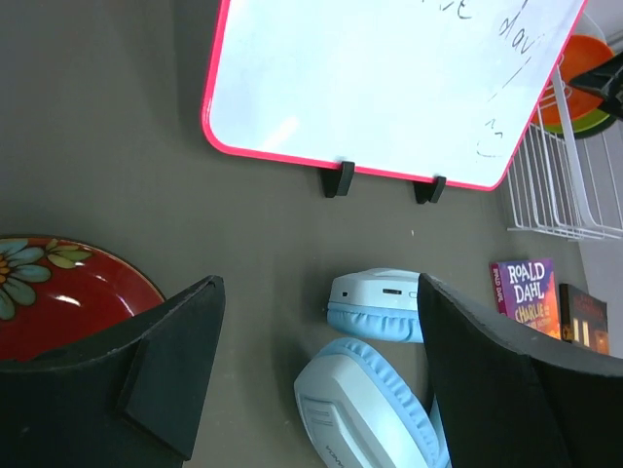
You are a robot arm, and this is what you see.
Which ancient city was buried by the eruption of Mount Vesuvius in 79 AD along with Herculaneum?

Pompeii

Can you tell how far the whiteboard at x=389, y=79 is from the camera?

32.4 centimeters

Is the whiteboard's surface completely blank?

No, there is some dark handwriting on it.

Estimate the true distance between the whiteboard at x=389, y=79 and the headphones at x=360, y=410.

25.9 centimeters

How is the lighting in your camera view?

Fairly dim and soft, with a few glossy reflections

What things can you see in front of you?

Whiteboard, headphones, red floral dish, books, white wire rack with bowls

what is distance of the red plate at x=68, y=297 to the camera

21.2 centimeters

